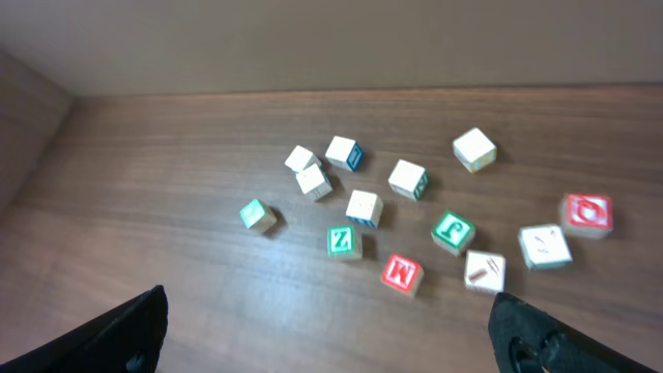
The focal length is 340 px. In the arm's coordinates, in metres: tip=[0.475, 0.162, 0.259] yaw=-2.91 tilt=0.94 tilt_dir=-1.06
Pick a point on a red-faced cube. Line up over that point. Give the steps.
Red-faced cube: at (404, 273)
Going straight down, the gripper lands at: (423, 339)
Offset right in the picture ~ -0.009 m
Offset up in the picture ~ 0.058 m
Picture right, in the arm's axes = (cos(yaw), sin(yaw)) = (cos(-2.91), sin(-2.91)) = (-0.973, -0.230)
Picture up, in the arm's axes = (-sin(yaw), cos(yaw)) = (0.230, -0.973)
Move = offset right * picture right + offset up * picture up = -0.009 * (-0.973, -0.230) + 0.058 * (0.230, -0.973) = (0.022, -0.054) m
Goal = tip + move = (0.475, 0.162) + (0.022, -0.054) = (0.497, 0.108) m
Length of the move = sqrt(0.022**2 + (-0.054)**2) = 0.058 m
Already lined up (within 0.02 m)? 0.058 >= 0.02, so no
